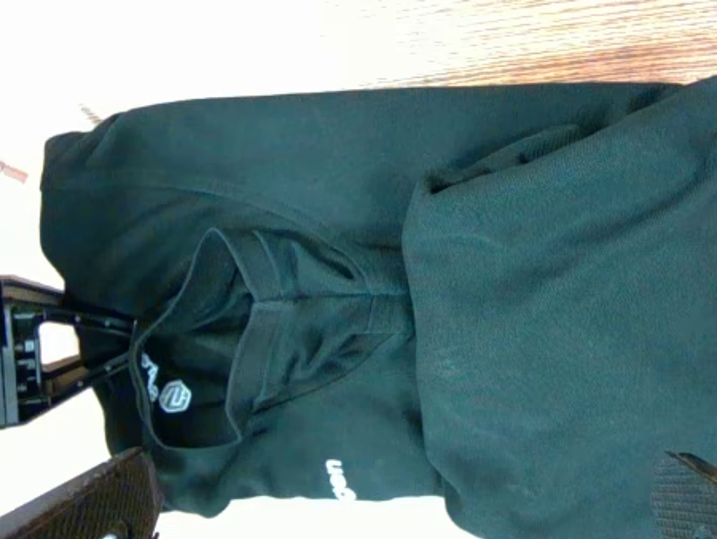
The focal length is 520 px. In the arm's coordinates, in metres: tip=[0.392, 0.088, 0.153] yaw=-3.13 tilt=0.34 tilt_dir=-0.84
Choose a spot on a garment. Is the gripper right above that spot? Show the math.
Garment: at (445, 214)
Going straight down, the gripper lands at: (487, 321)
Error right in the picture ~ -0.017 m
Error up in the picture ~ 0.043 m
Picture right, in the arm's axes = (cos(yaw), sin(yaw)) = (cos(-3.13), sin(-3.13)) = (-1.000, -0.012)
Picture up, in the arm's axes = (-sin(yaw), cos(yaw)) = (0.012, -1.000)
Move = error right * picture right + error up * picture up = -0.017 * (-1.000, -0.012) + 0.043 * (0.012, -1.000) = (0.018, -0.043) m
Target = tip + move = (0.392, 0.088) + (0.018, -0.043) = (0.410, 0.045) m
Length of the move = sqrt(0.018**2 + (-0.043)**2) = 0.047 m
Lined up (within 0.02 m)? 0.047 >= 0.02, so no
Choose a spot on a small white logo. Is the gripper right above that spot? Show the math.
Small white logo: at (346, 495)
Going straight down, the gripper lands at: (487, 321)
Error right in the picture ~ -0.075 m
Error up in the picture ~ -0.108 m
Picture right, in the arm's axes = (cos(yaw), sin(yaw)) = (cos(-3.13), sin(-3.13)) = (-1.000, -0.012)
Picture up, in the arm's axes = (-sin(yaw), cos(yaw)) = (0.012, -1.000)
Move = error right * picture right + error up * picture up = -0.075 * (-1.000, -0.012) + (-0.108) * (0.012, -1.000) = (0.074, 0.109) m
Target = tip + move = (0.392, 0.088) + (0.074, 0.109) = (0.466, 0.197) m
Length of the move = sqrt(0.074**2 + 0.109**2) = 0.132 m
Lined up (within 0.02 m)? 0.132 >= 0.02, so no
